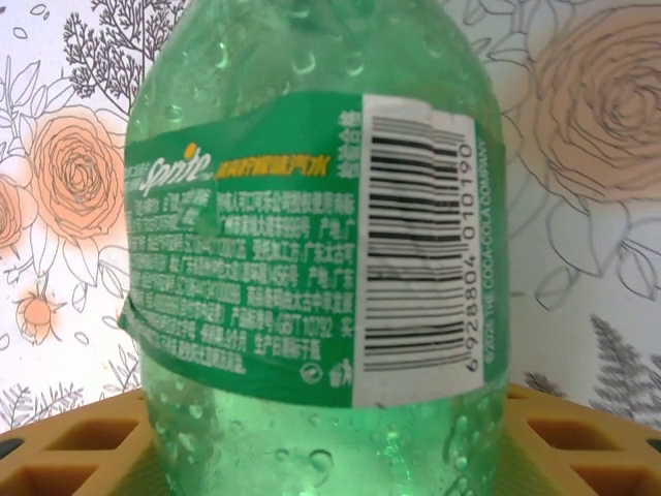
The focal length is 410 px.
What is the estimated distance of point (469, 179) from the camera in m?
0.062

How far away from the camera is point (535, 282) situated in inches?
3.60

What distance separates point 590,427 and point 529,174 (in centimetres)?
5.0

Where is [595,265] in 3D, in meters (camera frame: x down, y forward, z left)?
(0.004, 0.087, -0.057)

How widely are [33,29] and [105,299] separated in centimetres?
8.5

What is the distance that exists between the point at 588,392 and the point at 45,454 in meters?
0.106

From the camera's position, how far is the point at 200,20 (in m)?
0.064

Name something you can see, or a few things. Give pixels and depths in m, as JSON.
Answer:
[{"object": "floral table", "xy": [578, 124], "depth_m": 0.084}]

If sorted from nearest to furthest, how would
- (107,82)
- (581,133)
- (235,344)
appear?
(235,344)
(581,133)
(107,82)

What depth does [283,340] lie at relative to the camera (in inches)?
2.10

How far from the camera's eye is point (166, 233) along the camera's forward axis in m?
0.061

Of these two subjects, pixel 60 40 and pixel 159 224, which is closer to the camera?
pixel 159 224

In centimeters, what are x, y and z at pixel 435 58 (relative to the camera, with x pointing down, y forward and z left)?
(-2.9, 6.2, -1.6)

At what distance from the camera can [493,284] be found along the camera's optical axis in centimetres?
6.4

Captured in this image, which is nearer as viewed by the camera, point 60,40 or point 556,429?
point 556,429

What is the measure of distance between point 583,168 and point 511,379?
51 millimetres

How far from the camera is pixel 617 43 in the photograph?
7.9 cm

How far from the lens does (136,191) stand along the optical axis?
6.6cm
